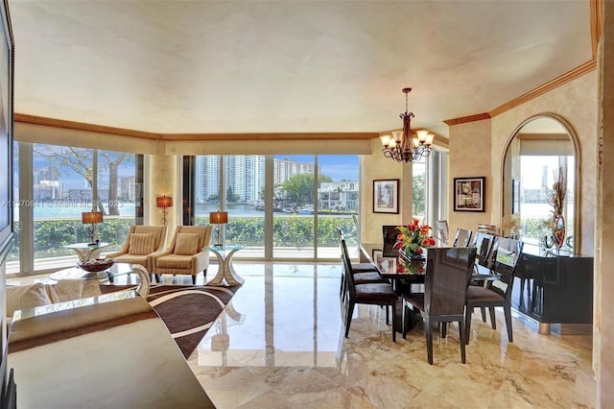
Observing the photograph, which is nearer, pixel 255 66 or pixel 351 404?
pixel 351 404

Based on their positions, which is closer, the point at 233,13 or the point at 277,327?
the point at 233,13

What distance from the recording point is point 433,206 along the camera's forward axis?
7.21 metres

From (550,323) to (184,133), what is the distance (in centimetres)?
655

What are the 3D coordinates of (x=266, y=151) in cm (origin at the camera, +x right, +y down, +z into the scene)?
(-84, -110, 639)

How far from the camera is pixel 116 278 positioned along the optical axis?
5316 millimetres

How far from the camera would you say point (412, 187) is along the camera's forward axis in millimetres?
5965

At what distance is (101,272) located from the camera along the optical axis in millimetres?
3656

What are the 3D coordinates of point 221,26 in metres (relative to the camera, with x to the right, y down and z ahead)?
(-0.65, -1.34, 2.32)

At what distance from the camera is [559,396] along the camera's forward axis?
2213 mm

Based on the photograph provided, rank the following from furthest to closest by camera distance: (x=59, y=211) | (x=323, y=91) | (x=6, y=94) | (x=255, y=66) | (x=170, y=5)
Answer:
1. (x=59, y=211)
2. (x=323, y=91)
3. (x=255, y=66)
4. (x=170, y=5)
5. (x=6, y=94)

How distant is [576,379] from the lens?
2404 mm

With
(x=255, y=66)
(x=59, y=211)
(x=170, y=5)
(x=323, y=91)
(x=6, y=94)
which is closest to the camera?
(x=6, y=94)

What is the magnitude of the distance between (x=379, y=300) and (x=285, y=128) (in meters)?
3.79

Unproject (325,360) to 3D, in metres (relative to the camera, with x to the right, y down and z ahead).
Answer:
(0.16, 1.35, 2.68)

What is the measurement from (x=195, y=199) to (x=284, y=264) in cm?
246

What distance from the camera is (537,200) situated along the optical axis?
3727 millimetres

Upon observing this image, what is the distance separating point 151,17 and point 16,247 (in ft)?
17.7

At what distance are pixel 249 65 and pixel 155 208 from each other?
15.2ft

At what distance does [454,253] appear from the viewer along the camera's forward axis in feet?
8.49

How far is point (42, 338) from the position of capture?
1.07 meters

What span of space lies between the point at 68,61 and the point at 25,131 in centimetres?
292

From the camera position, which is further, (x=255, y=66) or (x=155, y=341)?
(x=255, y=66)
